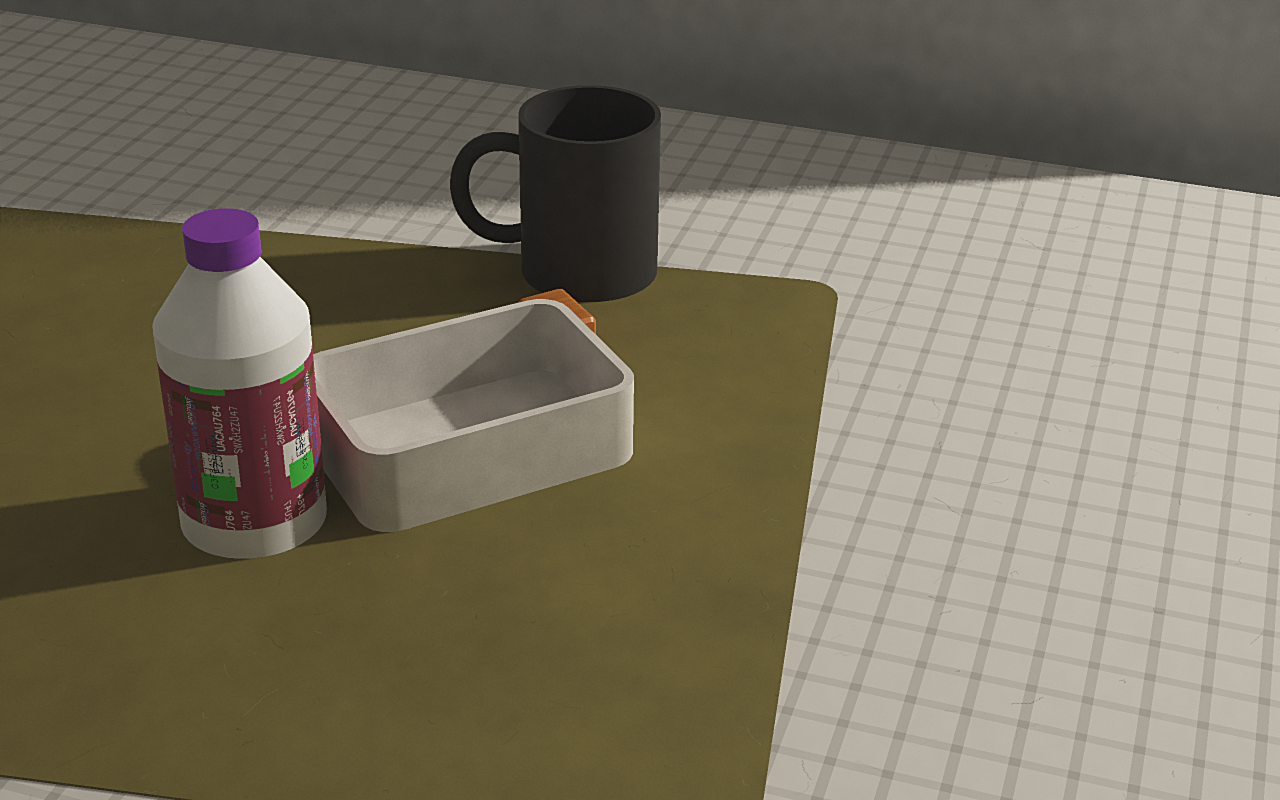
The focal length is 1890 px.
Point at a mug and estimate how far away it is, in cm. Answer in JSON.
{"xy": [578, 191], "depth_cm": 96.3}
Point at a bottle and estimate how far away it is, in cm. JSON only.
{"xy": [239, 395], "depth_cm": 76.4}
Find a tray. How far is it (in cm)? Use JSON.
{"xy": [464, 393], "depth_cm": 91.5}
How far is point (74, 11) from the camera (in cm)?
140.5
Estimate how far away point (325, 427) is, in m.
0.842
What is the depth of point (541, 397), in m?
0.913
